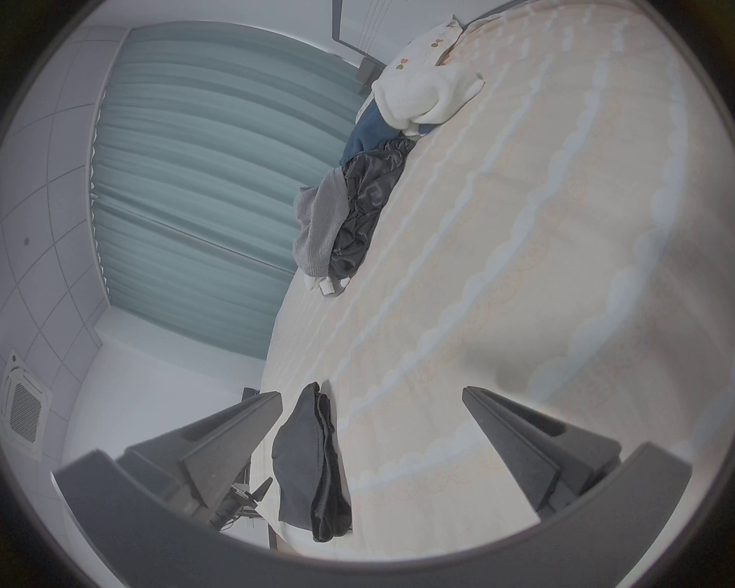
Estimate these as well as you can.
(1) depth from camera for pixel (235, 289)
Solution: Roughly 1.818 meters
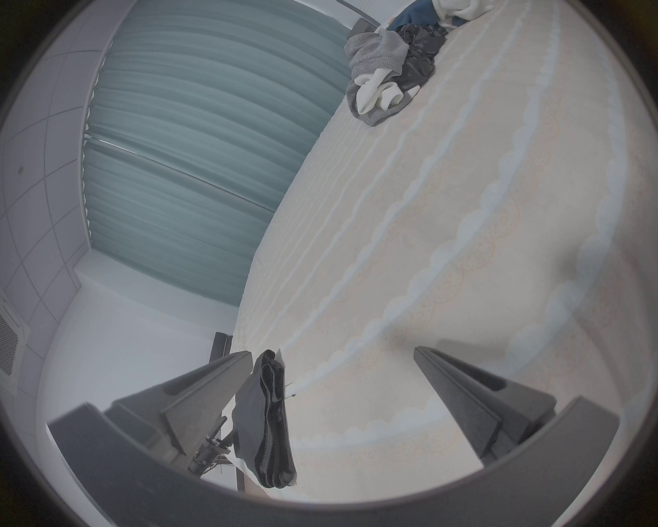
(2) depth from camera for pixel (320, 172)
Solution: Roughly 0.517 meters
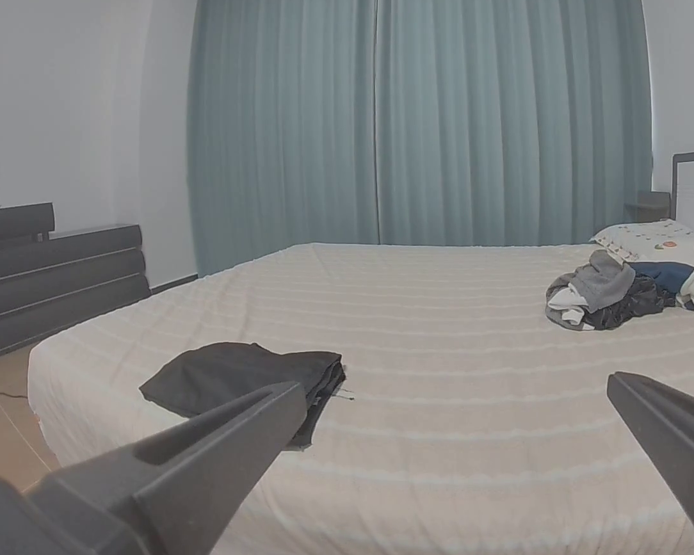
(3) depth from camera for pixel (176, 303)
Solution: Roughly 1.001 meters
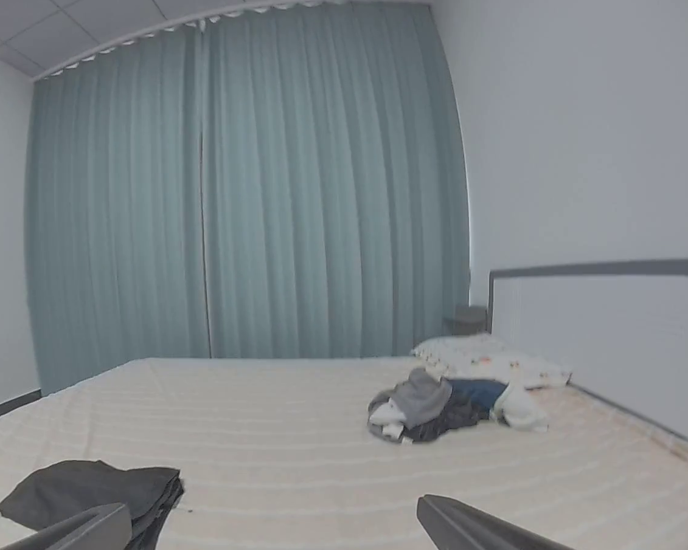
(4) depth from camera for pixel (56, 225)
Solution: Roughly 1.826 meters
